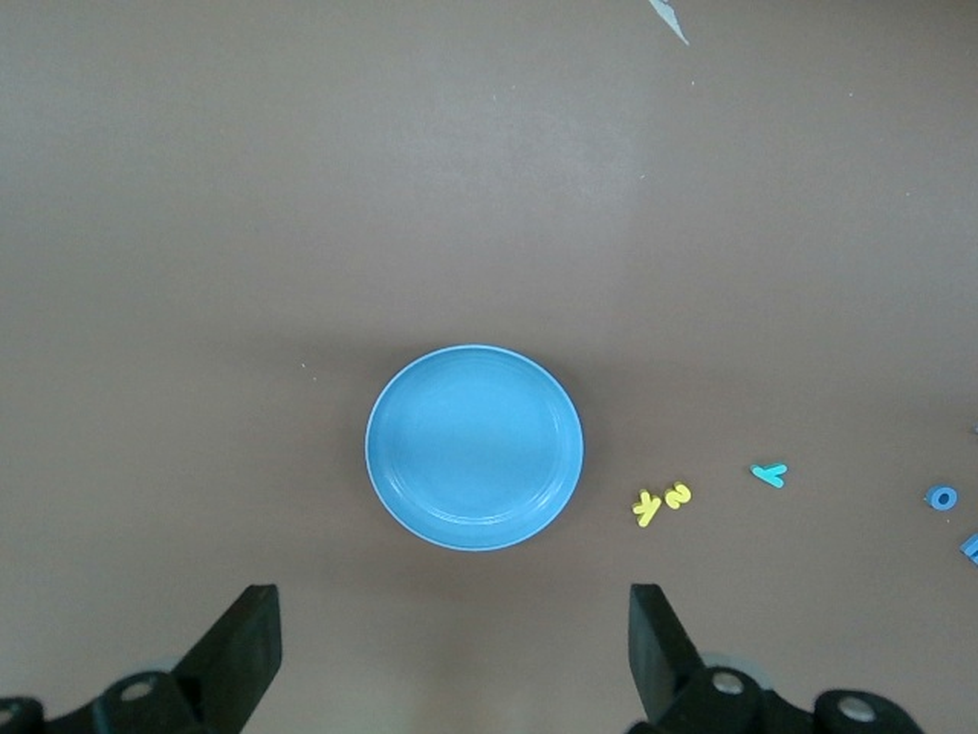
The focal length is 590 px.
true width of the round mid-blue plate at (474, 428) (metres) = 0.197
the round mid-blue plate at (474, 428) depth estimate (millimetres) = 553
